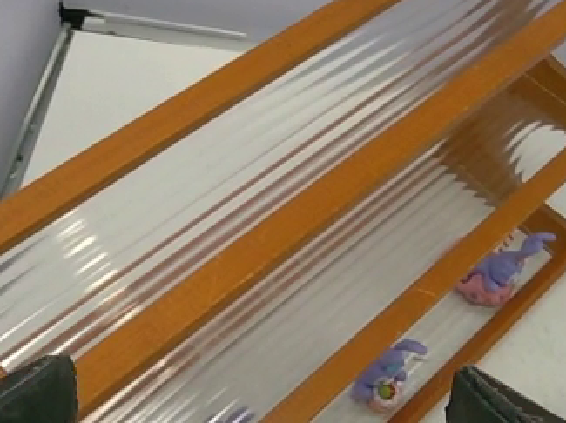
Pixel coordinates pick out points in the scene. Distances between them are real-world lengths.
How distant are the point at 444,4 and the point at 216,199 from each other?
0.20 meters

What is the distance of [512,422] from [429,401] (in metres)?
0.48

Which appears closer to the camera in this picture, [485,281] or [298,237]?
[298,237]

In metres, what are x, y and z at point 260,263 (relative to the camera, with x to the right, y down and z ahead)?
(-0.010, 0.024, 0.304)

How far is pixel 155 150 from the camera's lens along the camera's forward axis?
13.15 inches

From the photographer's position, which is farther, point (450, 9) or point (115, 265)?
point (450, 9)

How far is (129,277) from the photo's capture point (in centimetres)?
29.9

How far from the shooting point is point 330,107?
14.59 inches

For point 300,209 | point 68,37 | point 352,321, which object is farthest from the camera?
point 68,37

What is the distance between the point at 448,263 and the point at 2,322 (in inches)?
11.88

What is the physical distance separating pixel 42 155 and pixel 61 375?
23.30 inches

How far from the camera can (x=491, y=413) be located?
0.12 meters

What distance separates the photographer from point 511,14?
43.2 cm

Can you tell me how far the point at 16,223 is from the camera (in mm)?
304

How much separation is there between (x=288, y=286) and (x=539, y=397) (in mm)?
243

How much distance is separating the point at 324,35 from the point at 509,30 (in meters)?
0.12

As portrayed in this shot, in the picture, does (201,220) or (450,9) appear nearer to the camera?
(201,220)

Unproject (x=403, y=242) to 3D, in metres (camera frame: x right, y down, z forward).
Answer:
(0.116, 0.031, 0.666)

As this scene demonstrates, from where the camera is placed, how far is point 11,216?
30.5 cm

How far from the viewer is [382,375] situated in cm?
53.1

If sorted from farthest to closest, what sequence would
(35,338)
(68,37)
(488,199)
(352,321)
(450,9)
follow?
1. (68,37)
2. (488,199)
3. (352,321)
4. (450,9)
5. (35,338)

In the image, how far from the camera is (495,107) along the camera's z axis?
633 mm

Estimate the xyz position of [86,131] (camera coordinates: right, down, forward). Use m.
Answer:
(-0.201, -0.080, 0.715)
